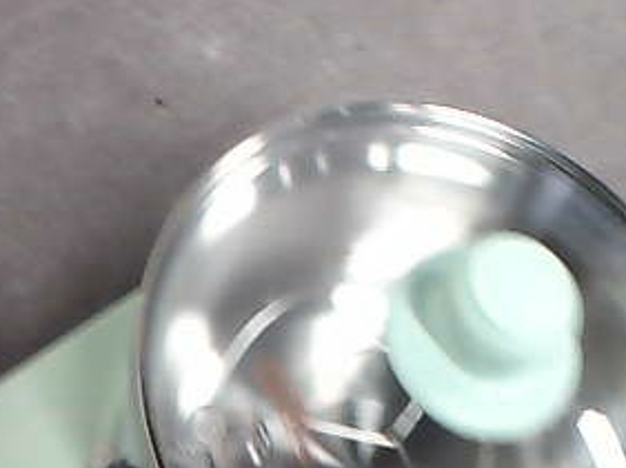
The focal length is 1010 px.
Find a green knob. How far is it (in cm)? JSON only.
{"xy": [485, 333], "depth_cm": 22.3}
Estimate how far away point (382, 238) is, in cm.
29.0
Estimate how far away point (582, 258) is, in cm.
30.0
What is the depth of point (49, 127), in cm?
41.4
